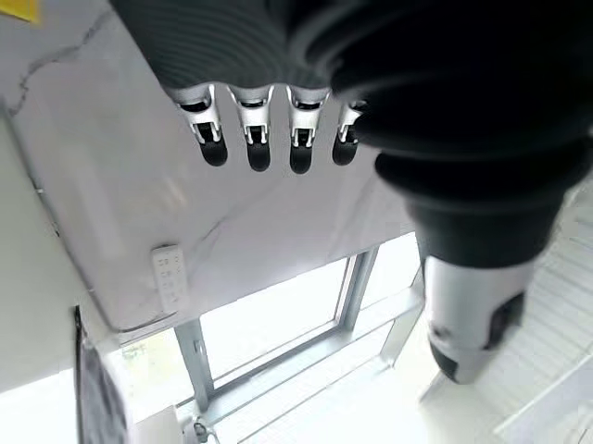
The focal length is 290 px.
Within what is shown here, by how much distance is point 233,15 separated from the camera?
0.061 m

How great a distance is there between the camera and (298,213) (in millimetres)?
922

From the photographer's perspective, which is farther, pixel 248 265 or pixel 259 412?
pixel 259 412

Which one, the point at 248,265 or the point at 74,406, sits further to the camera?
the point at 248,265

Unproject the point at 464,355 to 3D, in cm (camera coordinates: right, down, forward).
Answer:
(5.2, 3.7, 9.0)

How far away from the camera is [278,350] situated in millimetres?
2050

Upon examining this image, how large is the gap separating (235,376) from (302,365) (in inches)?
19.37

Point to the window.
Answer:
[279,324]

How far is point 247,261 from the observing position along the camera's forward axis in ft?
2.998

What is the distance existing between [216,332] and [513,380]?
2090mm

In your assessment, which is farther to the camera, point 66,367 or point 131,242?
point 131,242

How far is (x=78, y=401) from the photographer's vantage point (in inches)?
15.71

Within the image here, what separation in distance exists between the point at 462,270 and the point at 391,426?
2725 mm

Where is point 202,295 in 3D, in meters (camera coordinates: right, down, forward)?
(-0.300, 0.178, 0.891)

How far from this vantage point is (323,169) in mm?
880

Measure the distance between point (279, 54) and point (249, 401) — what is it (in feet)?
7.585

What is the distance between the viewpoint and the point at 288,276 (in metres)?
1.062

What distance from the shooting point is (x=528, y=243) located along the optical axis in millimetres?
66
